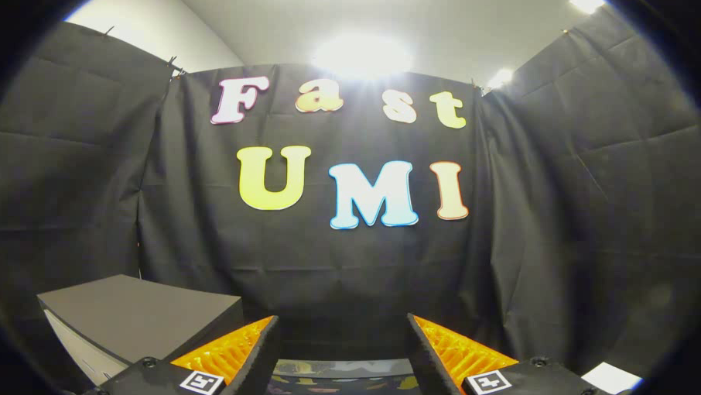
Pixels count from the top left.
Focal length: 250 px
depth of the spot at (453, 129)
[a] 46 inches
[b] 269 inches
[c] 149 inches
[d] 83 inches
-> [a]
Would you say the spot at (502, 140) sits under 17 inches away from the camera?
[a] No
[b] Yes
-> [a]
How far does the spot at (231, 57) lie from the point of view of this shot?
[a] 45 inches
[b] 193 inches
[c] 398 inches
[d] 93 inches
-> [d]
